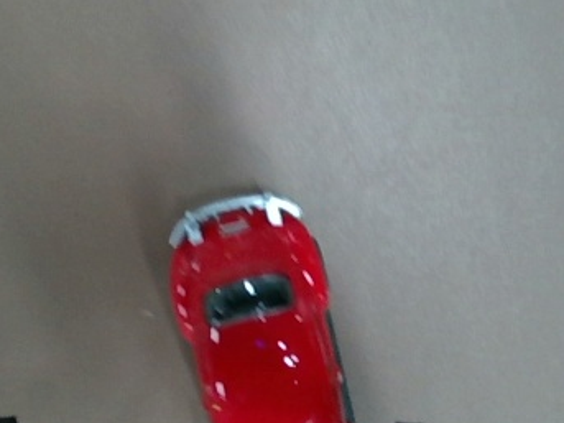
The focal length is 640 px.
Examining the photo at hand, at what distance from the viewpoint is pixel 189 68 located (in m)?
0.194

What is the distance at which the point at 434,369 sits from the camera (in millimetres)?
214

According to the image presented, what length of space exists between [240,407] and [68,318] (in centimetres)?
6.5

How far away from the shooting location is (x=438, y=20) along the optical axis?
0.198m

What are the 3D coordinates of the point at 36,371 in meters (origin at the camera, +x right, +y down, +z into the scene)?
(-0.080, 0.052, 0.204)

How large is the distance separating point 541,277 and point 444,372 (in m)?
0.045

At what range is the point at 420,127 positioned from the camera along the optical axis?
20.3 centimetres

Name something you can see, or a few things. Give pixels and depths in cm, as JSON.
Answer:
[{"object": "toy", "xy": [268, 376], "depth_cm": 17.8}]

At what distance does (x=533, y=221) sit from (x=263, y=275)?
0.308ft

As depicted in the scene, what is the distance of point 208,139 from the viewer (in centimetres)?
19.8

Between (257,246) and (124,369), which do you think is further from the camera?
(124,369)

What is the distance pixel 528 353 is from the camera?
216 millimetres

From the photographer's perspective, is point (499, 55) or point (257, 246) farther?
point (499, 55)

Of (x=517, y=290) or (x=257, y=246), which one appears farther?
(x=517, y=290)

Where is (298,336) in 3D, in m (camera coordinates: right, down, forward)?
(0.004, 0.035, 0.178)

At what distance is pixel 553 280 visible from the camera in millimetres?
213

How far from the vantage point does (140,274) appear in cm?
20.2

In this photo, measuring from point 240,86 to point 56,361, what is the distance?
0.350 ft
